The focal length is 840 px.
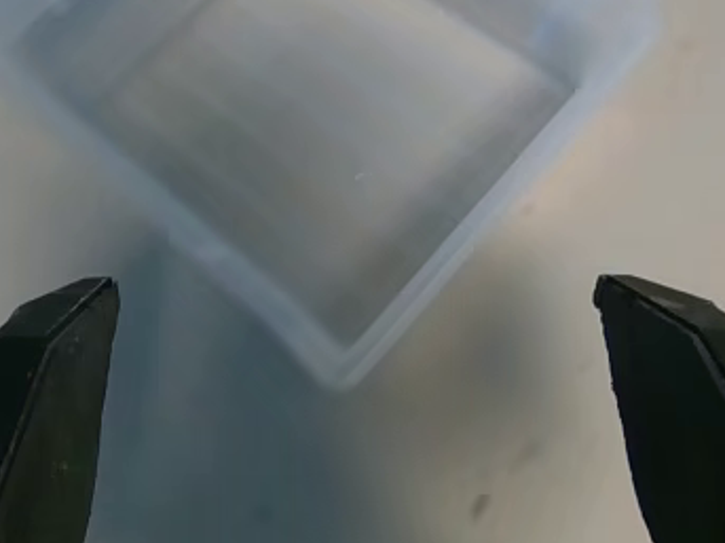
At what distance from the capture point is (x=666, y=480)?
10.5 centimetres

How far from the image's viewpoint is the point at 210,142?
0.634 feet

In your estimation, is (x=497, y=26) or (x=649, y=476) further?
(x=497, y=26)

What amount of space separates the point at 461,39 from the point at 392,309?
2.77 inches

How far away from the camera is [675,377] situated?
0.339ft

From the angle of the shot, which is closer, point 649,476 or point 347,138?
point 649,476

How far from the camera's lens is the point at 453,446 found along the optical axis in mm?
165

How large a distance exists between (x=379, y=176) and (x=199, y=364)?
57 mm

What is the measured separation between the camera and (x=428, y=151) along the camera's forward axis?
18.9 centimetres

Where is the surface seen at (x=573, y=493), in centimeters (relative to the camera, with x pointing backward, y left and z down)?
(-16.1, -3.9, 4.2)

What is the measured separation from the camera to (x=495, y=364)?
0.171m

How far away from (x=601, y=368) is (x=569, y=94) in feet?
0.210

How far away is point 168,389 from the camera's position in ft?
0.565

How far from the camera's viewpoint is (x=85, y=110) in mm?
200

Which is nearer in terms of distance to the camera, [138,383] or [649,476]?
[649,476]

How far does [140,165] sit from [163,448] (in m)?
0.067

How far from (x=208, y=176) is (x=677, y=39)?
0.112 m

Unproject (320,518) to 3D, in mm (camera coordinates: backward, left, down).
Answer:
(-161, 8, 48)

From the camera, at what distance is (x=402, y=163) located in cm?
18.8

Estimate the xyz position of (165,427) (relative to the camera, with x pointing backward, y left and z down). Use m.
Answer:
(-0.170, 0.041, 0.032)
